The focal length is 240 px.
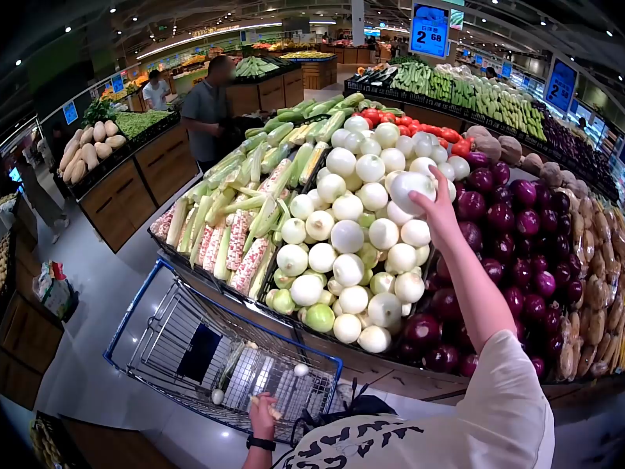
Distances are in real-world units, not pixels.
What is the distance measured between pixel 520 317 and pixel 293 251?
721 millimetres

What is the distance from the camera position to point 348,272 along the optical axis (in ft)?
2.067

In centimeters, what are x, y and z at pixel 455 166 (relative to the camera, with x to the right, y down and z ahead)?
(48.7, -23.2, 69.1)

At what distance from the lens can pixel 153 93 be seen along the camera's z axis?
2572mm

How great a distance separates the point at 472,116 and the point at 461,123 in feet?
0.891

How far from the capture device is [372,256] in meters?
0.683

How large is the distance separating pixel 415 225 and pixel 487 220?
236mm

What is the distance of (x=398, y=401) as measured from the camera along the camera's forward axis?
1.241 m

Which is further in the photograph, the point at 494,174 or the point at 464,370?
the point at 494,174

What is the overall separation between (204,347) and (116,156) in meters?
2.144

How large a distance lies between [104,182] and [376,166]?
2.442 m

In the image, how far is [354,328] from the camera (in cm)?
62.6

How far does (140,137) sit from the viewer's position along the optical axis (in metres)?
1.966

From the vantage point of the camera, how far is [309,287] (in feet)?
2.171

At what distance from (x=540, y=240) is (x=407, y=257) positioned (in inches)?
21.40

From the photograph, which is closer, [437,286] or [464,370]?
[464,370]

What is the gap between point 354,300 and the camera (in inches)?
25.29

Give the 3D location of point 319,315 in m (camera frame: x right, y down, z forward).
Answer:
(0.019, 0.227, 0.650)

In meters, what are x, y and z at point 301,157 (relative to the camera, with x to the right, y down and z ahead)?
(-0.045, -0.297, 0.900)

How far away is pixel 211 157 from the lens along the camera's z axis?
1.685 metres
